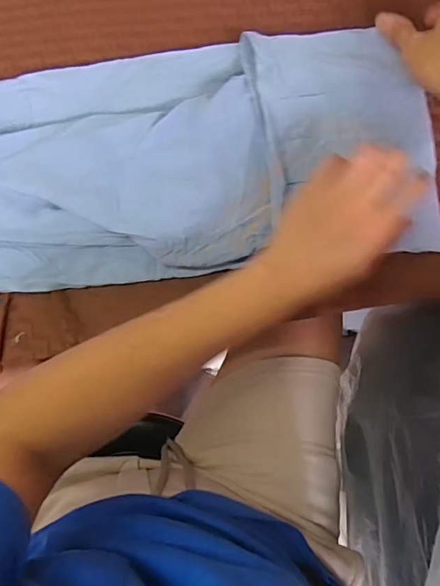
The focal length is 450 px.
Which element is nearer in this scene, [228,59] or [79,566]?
[79,566]

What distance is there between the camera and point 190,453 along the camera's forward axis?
53.4cm

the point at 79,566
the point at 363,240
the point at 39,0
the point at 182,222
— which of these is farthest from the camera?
the point at 39,0

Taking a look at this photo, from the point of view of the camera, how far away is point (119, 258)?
43.4cm

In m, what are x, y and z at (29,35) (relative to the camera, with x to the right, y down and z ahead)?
(-0.194, -0.263, 0.446)

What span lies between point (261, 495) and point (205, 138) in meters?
0.366

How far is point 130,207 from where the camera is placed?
15.91 inches

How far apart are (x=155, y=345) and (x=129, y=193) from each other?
0.164 m

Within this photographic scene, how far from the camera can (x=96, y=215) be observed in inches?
16.16

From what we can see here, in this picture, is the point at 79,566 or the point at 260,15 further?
the point at 260,15

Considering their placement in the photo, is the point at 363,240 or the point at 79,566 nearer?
the point at 79,566

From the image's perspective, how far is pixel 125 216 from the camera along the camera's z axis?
404mm

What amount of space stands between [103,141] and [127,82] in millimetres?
72

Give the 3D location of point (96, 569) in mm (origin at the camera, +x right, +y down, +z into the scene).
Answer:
(-77, 172, 279)

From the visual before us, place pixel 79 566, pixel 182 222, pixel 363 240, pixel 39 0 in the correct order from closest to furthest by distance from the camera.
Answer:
pixel 79 566
pixel 363 240
pixel 182 222
pixel 39 0

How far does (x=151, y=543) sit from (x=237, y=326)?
6.64 inches

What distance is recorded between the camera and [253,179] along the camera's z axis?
409 millimetres

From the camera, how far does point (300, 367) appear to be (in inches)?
19.78

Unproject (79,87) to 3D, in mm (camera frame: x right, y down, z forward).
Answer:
(-138, -202, 434)

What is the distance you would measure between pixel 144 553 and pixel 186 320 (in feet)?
0.533

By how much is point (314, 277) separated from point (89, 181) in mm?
223

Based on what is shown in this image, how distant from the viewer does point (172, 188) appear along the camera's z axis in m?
0.403

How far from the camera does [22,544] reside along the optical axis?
0.819ft
